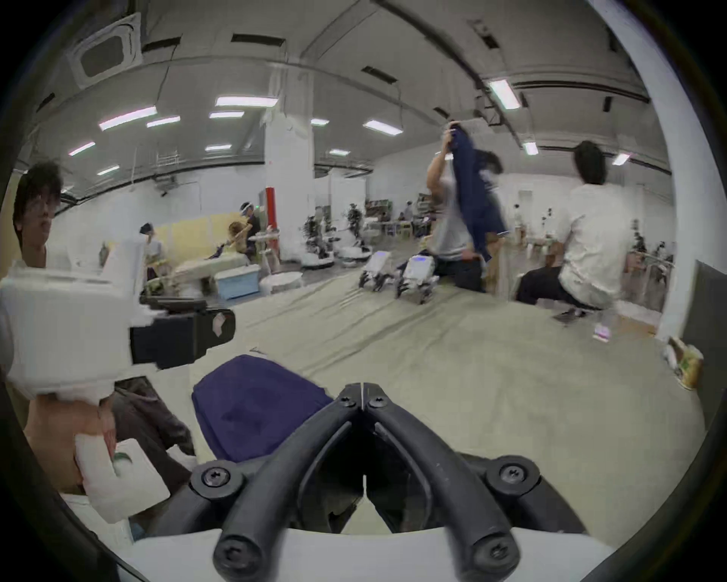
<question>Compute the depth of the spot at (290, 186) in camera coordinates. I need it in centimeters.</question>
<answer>approximately 400.2 centimeters</answer>
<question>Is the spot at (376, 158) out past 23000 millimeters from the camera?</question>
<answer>no</answer>
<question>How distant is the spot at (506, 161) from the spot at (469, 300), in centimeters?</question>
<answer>approximately 858.4 centimeters</answer>
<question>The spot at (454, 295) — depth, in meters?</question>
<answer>approximately 0.928 meters</answer>
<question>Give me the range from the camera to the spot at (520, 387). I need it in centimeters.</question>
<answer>approximately 36.4 centimeters</answer>
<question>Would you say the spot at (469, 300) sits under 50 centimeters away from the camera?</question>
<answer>no</answer>
